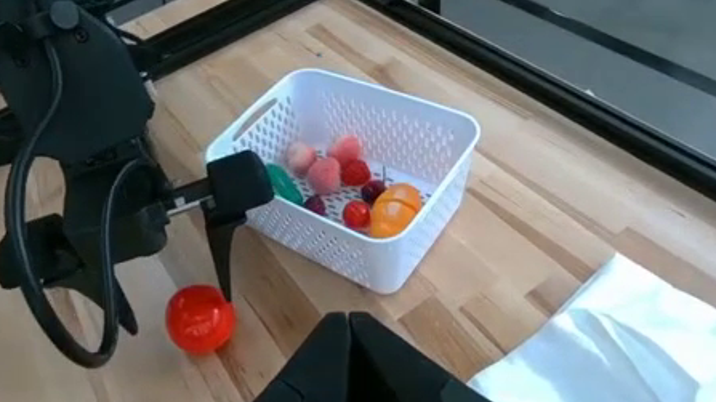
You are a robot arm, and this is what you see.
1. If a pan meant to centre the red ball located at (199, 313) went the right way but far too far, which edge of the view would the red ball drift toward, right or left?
Right.
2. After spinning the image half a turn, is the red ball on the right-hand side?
Yes.
